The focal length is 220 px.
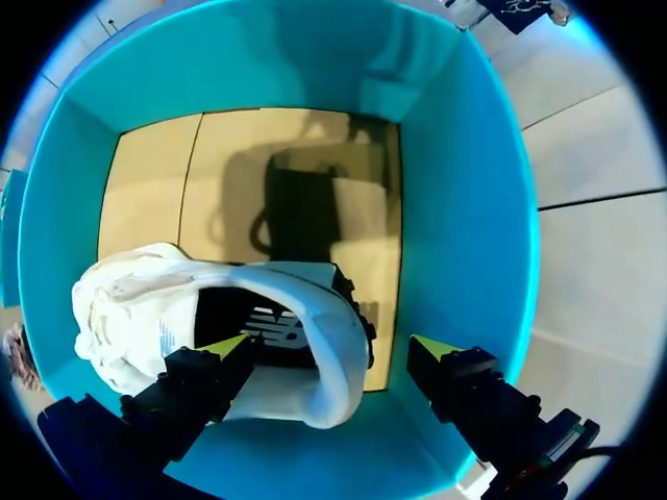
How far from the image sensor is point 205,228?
0.18 meters

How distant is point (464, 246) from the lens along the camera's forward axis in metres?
0.11

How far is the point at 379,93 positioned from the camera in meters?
0.15

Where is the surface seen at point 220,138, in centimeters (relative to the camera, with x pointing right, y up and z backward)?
(-11.2, 11.7, -17.8)

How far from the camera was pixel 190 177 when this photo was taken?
17.5 cm

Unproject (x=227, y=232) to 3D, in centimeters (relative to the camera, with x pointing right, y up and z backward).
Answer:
(-9.3, 1.9, -18.0)

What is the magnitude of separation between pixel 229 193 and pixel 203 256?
63 mm

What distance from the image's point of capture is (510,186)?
0.243 feet

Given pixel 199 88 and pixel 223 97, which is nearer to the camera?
pixel 199 88

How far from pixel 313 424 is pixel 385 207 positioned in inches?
7.06

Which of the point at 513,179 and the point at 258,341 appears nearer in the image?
the point at 513,179

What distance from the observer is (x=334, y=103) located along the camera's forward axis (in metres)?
0.18

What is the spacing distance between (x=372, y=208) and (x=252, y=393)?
174 millimetres

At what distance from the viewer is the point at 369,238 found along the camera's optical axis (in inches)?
7.69

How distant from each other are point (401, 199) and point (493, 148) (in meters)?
0.12

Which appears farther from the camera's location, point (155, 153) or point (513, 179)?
point (155, 153)

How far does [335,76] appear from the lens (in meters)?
0.14
